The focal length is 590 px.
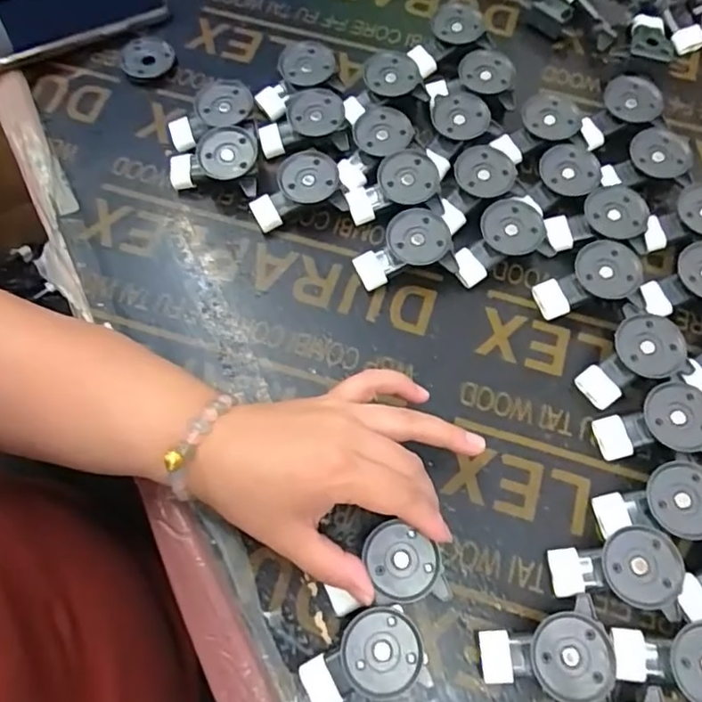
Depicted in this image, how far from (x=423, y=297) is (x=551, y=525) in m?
0.171

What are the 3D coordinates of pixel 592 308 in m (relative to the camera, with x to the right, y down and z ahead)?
(0.168, -0.029, 0.410)

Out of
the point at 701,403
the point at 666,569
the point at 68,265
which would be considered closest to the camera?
the point at 666,569

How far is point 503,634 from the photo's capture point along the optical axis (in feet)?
1.075

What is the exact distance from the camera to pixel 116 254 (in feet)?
1.398

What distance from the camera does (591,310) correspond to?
41.1 centimetres

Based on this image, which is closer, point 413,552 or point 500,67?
point 413,552

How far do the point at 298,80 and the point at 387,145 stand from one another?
91 millimetres

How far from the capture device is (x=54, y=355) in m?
0.337

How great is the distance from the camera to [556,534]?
0.358 m

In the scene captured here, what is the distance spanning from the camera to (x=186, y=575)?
1.125 feet

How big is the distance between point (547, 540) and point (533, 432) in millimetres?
67

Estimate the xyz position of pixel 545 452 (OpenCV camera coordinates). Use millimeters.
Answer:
(125, 65, 378)

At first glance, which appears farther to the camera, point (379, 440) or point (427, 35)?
point (427, 35)

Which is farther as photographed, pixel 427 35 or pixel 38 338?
pixel 427 35

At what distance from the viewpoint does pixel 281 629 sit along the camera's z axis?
1.111 feet

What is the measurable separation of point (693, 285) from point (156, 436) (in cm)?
35.4

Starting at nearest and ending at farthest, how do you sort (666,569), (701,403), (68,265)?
(666,569)
(701,403)
(68,265)

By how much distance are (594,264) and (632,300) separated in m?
0.034

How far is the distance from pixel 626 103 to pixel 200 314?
35.6 centimetres

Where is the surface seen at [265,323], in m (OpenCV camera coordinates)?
(-0.059, -0.019, 0.407)

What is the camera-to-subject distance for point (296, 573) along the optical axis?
35.0cm

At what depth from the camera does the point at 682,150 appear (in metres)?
0.429
